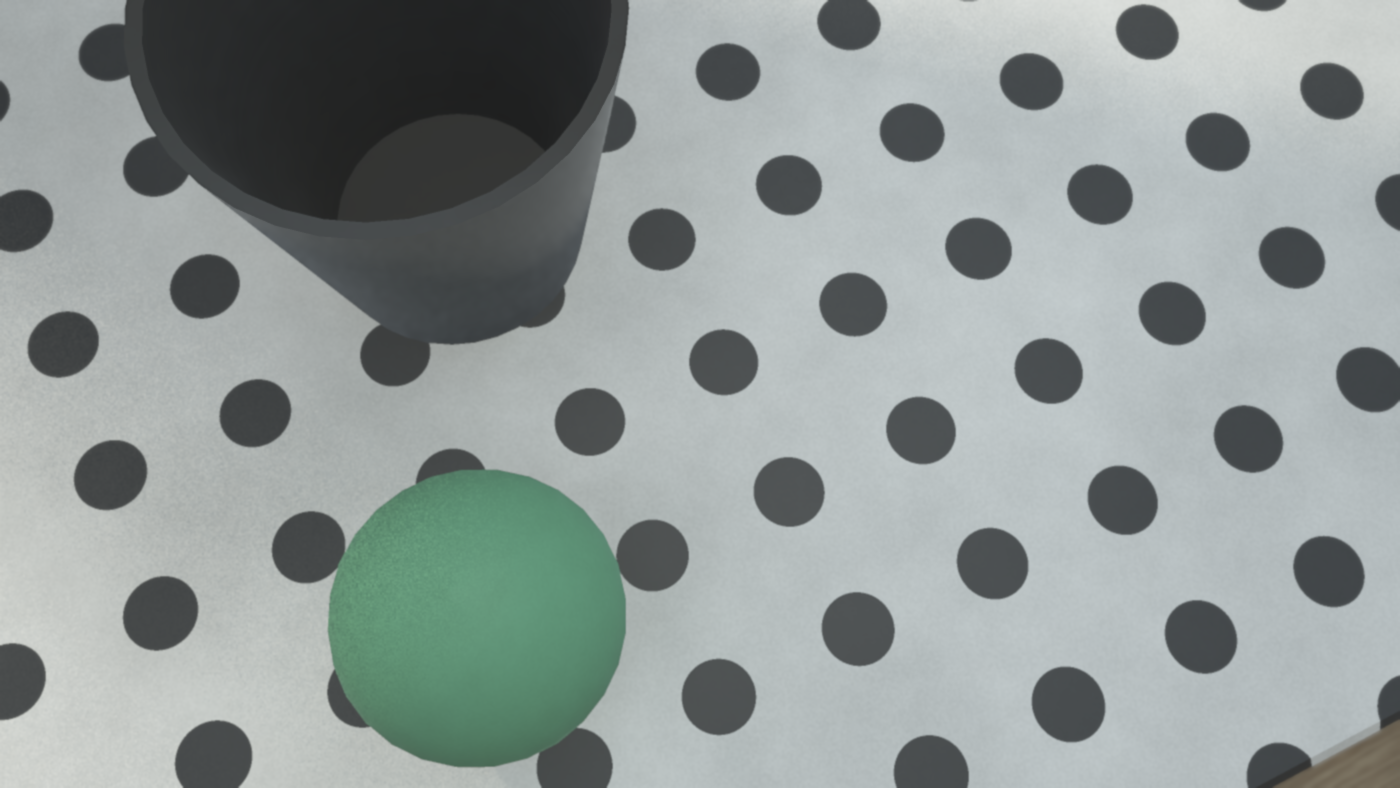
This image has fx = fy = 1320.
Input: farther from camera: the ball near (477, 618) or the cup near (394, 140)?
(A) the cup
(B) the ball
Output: A
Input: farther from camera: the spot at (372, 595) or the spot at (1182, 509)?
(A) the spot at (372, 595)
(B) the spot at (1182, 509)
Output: B
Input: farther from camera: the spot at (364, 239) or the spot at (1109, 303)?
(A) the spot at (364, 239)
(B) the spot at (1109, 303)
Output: B
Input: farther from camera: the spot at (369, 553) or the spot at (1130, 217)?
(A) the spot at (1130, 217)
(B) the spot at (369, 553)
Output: A
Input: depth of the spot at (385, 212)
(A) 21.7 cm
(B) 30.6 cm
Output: B
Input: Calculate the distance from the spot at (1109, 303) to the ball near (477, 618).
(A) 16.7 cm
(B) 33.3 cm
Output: A
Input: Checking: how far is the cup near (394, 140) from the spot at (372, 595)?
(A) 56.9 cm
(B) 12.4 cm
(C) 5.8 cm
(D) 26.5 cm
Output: B
